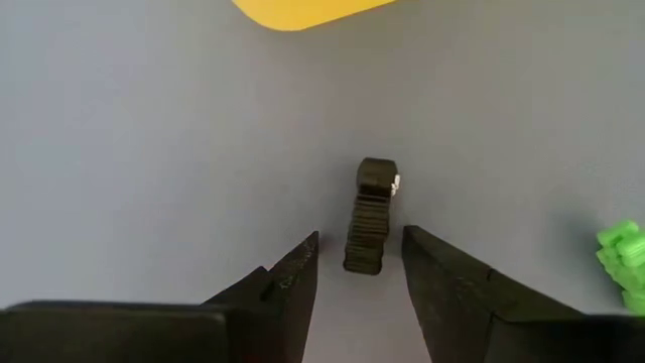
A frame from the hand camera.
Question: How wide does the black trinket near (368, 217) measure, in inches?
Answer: 0.4 in

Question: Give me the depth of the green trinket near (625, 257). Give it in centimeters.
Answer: 9.5 cm

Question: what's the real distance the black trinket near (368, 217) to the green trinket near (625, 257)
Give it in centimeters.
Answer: 7.6 cm

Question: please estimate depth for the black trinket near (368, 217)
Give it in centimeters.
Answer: 9.8 cm

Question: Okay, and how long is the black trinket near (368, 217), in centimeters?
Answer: 3.5 cm

